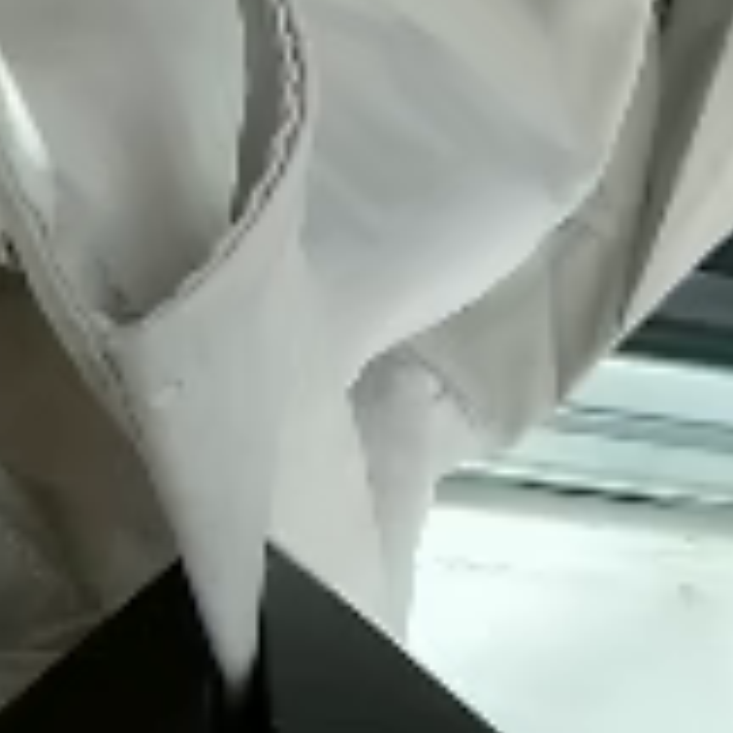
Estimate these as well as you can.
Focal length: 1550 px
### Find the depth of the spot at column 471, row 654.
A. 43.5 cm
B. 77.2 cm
A

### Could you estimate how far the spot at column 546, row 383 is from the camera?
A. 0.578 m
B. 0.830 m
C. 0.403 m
C

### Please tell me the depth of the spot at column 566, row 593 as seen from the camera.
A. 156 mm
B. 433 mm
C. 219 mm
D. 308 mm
B

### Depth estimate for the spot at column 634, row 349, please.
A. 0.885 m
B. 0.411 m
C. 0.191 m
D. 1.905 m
B

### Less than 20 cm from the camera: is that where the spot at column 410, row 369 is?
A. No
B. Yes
A

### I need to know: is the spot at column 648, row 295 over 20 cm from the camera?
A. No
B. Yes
B

